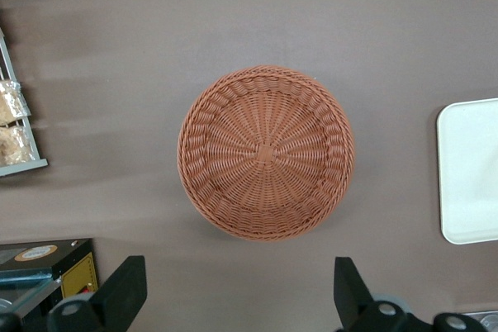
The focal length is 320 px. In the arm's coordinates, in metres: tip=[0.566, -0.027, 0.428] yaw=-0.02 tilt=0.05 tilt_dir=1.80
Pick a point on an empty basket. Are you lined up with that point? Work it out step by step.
Empty basket: at (266, 153)
Where the gripper would land: (261, 161)
Offset right in the image ≈ 0.010 m
Offset up in the image ≈ 0.014 m
Image right, in the arm's axes = (cos(yaw), sin(yaw)) = (cos(-0.02), sin(-0.02)) = (1.000, -0.020)
Image up, in the arm's axes = (-sin(yaw), cos(yaw)) = (0.020, 1.000)
Move = offset right * image right + offset up * image up = 0.010 * (1.000, -0.020) + 0.014 * (0.020, 1.000) = (0.010, 0.014) m
Target = tip + move = (0.566, -0.027) + (0.010, 0.014) = (0.576, -0.013) m
Distance to move = sqrt(0.010^2 + 0.014^2) = 0.017 m
Lined up (within 0.02 m)? 0.017 < 0.02, so yes
